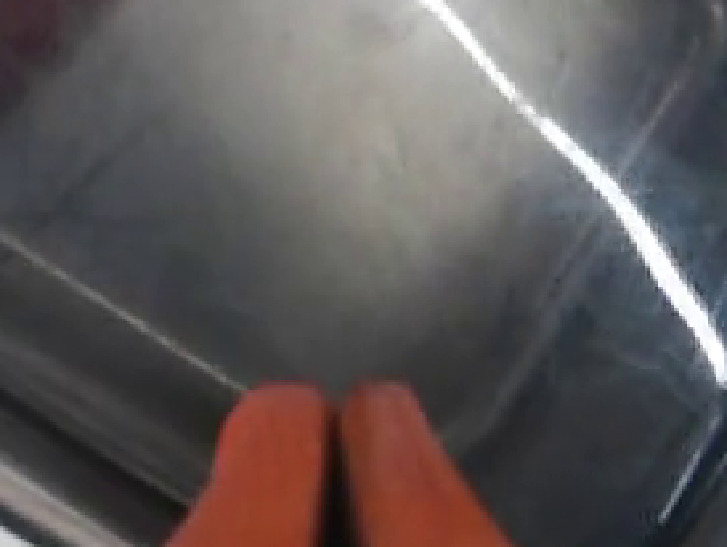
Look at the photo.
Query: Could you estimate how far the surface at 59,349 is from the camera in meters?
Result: The camera is 0.204 m from the surface at 59,349.
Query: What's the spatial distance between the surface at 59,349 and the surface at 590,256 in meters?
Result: Around 0.088 m.
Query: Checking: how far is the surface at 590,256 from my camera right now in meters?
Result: It's 0.222 m away.
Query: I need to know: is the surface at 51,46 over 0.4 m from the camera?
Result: No.
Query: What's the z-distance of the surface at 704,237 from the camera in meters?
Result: Approximately 0.226 m.
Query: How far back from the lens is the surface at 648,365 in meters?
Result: Approximately 0.225 m.
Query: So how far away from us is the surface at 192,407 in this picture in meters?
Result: Approximately 0.209 m.
